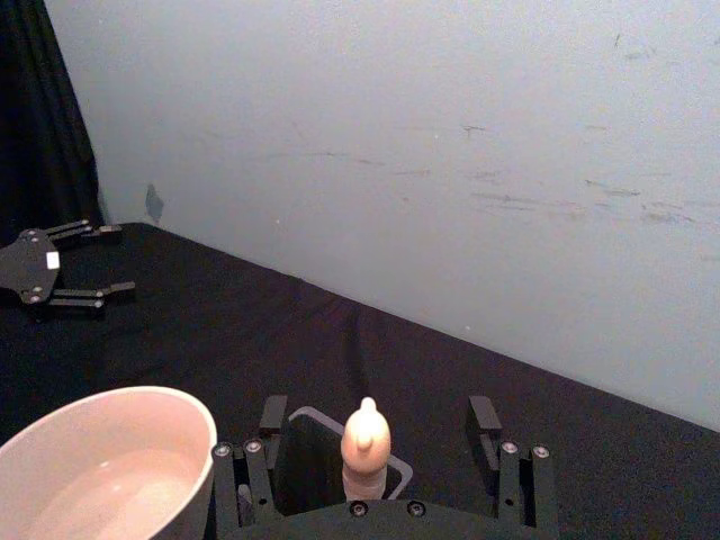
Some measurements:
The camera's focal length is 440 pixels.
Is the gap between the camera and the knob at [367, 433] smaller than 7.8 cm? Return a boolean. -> False
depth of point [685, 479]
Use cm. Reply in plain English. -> Looking through the camera, point [685, 479] is about 31.0 cm away.
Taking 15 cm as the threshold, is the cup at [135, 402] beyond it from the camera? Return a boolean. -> True
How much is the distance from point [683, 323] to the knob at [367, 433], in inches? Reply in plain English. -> The segment joining point [683, 323] and the knob at [367, 433] has a length of 12.8 in.
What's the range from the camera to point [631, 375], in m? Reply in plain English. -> In this image, the depth of point [631, 375] is roughly 0.386 m.
